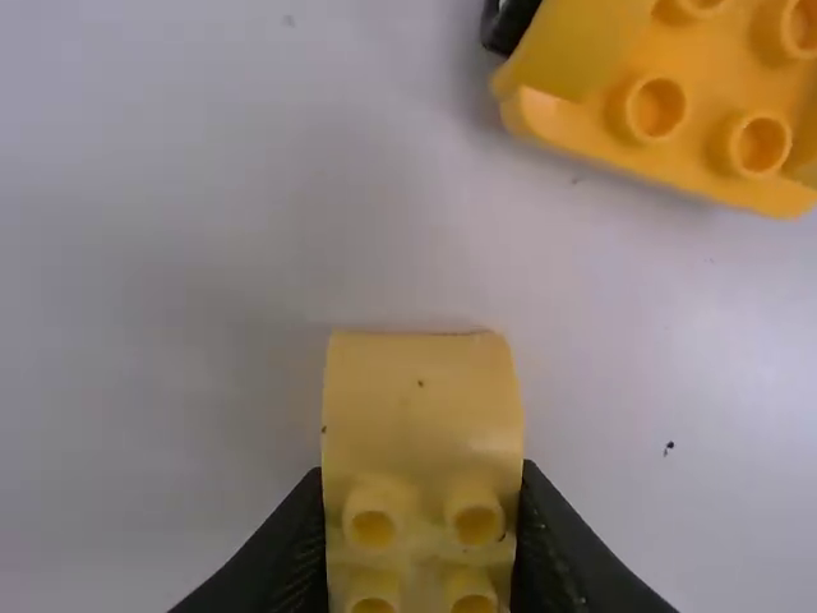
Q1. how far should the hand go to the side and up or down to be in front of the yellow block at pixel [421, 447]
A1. Left: 0.0 cm, up: 2.3 cm.

